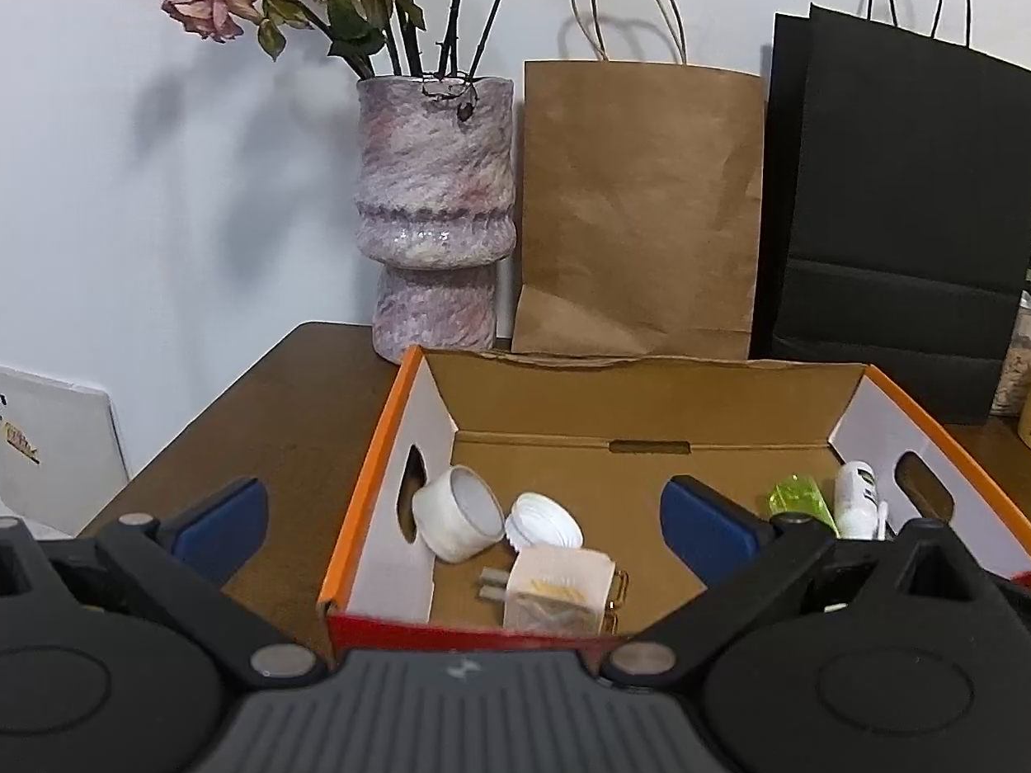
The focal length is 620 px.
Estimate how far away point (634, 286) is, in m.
0.498
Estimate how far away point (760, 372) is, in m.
0.386
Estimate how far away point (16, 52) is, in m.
0.605
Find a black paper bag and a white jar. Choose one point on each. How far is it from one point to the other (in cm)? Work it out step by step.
Black paper bag: at (899, 209), depth ≈ 39.3 cm
White jar: at (458, 514), depth ≈ 28.4 cm
Gap in the image plane ≈ 39.3 cm
Depth gap = 39.3 − 28.4 = 10.9 cm
Distance = √(gap in the image plane² + depth gap²) = √(39.3² + 10.9²) = 40.8 cm
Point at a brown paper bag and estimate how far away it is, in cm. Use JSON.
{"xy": [639, 209], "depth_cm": 48.2}
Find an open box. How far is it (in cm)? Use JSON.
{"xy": [635, 415], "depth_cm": 40.6}
